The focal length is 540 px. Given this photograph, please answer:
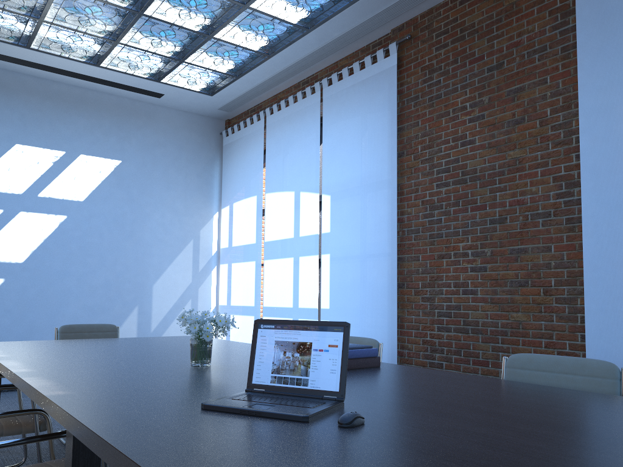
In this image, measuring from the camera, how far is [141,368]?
270 cm

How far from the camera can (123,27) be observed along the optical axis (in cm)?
571

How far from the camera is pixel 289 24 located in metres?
5.59

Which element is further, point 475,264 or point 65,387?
point 475,264

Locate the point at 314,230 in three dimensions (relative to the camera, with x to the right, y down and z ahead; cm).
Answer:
(4, -29, 639)

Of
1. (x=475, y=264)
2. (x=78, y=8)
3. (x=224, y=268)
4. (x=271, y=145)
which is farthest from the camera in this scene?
(x=224, y=268)

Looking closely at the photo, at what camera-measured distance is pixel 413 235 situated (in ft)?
17.2

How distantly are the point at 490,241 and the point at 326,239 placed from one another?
2.13m

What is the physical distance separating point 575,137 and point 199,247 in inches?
222

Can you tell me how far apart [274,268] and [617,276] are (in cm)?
427

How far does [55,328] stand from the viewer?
4704 mm

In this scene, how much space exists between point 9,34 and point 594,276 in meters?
6.24

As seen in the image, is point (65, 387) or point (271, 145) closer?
point (65, 387)

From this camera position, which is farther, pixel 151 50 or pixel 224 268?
pixel 224 268

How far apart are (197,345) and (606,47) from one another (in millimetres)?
3427

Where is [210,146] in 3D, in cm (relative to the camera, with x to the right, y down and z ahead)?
(-158, -170, 842)

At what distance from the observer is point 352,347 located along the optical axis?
2.79 m

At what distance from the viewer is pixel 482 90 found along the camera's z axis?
4.68 meters

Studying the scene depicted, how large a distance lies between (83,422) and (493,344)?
11.9ft

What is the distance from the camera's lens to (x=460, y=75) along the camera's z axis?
16.0 ft

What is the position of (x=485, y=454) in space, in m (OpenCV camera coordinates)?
(0.41, 0.47, 1.26)

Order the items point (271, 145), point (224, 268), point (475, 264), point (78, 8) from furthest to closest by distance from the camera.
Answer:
point (224, 268) > point (271, 145) > point (78, 8) > point (475, 264)

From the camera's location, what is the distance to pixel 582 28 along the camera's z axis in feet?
12.9
